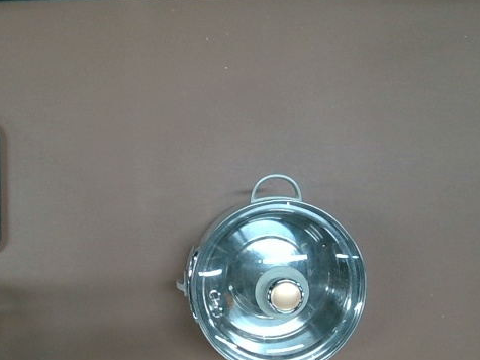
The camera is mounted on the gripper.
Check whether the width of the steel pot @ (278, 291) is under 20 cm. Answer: Nope.
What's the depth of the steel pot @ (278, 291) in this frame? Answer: 48.6 cm.
